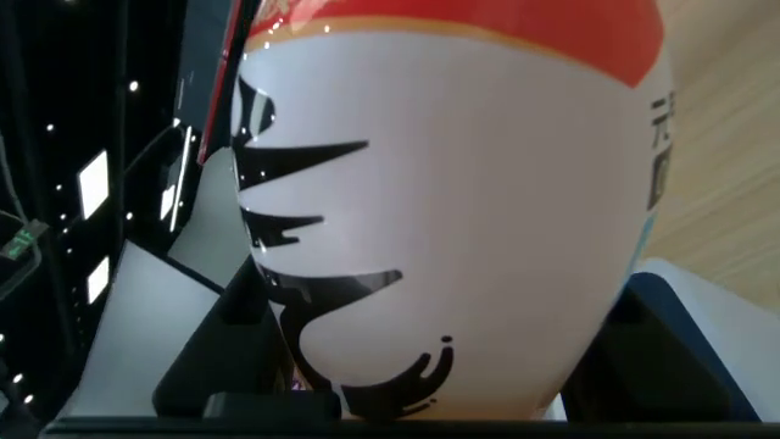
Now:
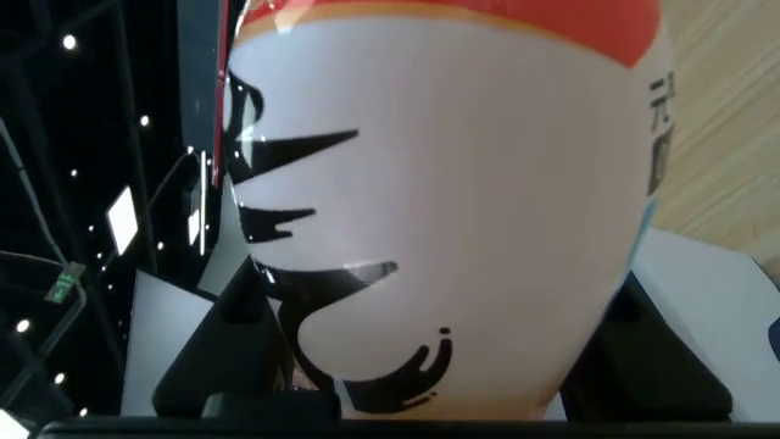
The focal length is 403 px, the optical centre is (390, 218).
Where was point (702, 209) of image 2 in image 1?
[721, 266]
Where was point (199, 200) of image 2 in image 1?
[177, 175]
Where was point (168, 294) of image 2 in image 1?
[153, 269]
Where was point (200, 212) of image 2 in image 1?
[176, 188]
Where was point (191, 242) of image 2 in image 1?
[163, 216]
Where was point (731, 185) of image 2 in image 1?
[753, 249]
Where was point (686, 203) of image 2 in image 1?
[706, 258]
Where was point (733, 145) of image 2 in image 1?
[757, 213]
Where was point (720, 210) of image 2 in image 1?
[740, 270]
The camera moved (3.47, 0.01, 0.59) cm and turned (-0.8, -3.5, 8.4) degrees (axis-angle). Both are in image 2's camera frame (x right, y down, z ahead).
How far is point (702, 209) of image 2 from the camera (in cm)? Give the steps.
Same point in image 1: (721, 266)
Lens distortion: small
Without the rotation = (721, 266) rotated by (0.8, 3.5, -8.4) degrees = (767, 209)
Shift in x = 767 - 702 = 65 px
Pixels from centre = 767 - 390 = 377 px
Depth = (focal length * move right - pixels from centre * move ahead) / shift = (403 * 3.47 - 377 * 0.59) / 65 = (1398.41 - 222.43) / 65 = 1175.98 / 65 = 18.1 cm
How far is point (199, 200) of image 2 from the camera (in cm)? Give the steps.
Same point in image 1: (177, 175)
Lens distortion: small
Without the rotation = (177, 175) rotated by (0.8, 3.5, -8.4) degrees = (203, 200)
Shift in x = 203 - 199 = 4 px, too small to triangulate
Depth ≈ 366.0 cm
